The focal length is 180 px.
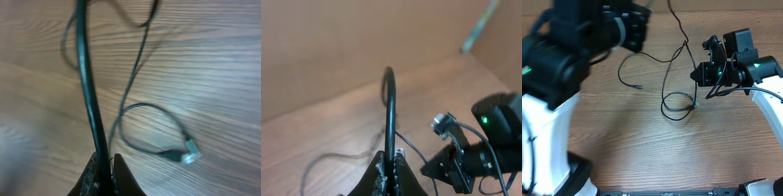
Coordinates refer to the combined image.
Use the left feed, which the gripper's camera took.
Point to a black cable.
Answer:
(86, 70)

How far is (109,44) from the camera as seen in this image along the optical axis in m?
0.330

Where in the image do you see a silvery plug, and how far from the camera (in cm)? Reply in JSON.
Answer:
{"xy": [189, 155], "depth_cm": 27.0}

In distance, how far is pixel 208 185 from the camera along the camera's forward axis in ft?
0.852

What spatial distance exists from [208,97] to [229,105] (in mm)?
28

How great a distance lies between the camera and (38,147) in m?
0.390

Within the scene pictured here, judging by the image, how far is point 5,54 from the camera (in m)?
0.457

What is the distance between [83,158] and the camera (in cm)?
34.1

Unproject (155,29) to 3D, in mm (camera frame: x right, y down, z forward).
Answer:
(41, -114, 298)

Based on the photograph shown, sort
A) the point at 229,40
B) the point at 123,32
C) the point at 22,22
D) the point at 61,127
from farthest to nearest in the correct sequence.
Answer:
the point at 22,22, the point at 61,127, the point at 123,32, the point at 229,40

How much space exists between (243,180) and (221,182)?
0.025 meters

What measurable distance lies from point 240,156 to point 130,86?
0.606ft

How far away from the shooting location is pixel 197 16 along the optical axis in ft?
0.901

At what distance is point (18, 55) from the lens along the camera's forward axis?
433 mm

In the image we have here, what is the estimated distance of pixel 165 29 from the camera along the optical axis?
29.2 cm

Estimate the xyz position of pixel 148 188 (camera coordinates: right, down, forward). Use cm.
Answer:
(2.8, 14.7, 29.1)

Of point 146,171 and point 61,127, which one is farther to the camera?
point 61,127

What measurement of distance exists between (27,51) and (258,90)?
474 mm

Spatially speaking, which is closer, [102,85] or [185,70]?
[185,70]
